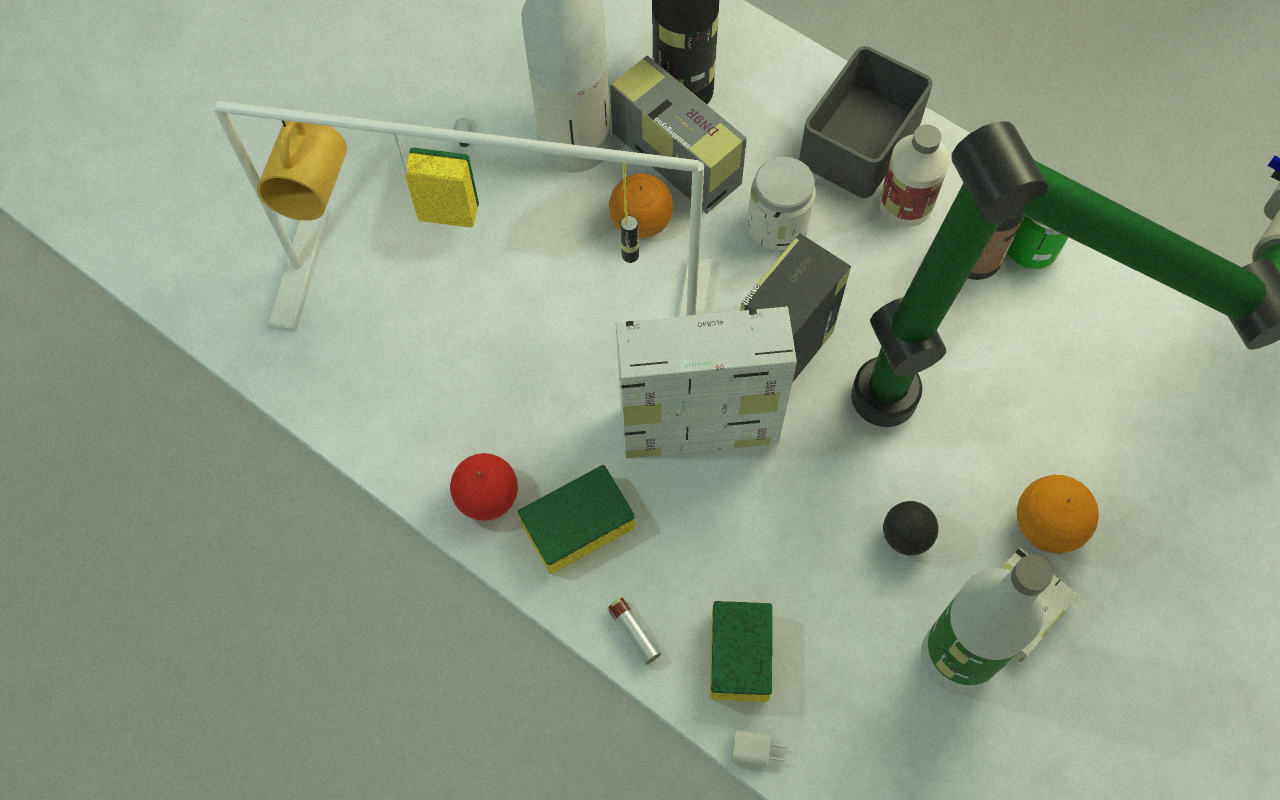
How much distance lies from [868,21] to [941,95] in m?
0.232

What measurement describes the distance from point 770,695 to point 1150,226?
56.8 centimetres

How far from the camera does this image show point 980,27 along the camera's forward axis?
276.4 centimetres

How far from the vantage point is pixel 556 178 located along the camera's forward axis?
1.599 m

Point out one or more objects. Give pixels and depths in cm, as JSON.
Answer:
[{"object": "ball", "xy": [910, 528], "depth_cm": 135.9}, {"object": "charger", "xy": [753, 748], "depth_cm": 130.7}]

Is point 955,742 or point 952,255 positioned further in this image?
point 955,742

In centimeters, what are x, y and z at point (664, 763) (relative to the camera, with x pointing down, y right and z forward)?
(59.4, 4.0, 217.0)

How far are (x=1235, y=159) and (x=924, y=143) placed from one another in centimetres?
147.5

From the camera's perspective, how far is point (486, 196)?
5.216 feet

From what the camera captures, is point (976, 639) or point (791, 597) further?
point (791, 597)

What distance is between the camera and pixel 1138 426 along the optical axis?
4.790ft

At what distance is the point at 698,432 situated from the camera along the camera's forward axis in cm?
140.3

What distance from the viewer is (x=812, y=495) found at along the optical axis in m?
1.432

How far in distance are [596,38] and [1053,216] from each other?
547 millimetres

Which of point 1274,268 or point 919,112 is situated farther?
point 919,112

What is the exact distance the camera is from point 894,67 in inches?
62.10

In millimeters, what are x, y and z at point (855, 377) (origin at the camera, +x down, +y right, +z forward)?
(-25, 236, 1454)

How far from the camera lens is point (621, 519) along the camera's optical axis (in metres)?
1.382
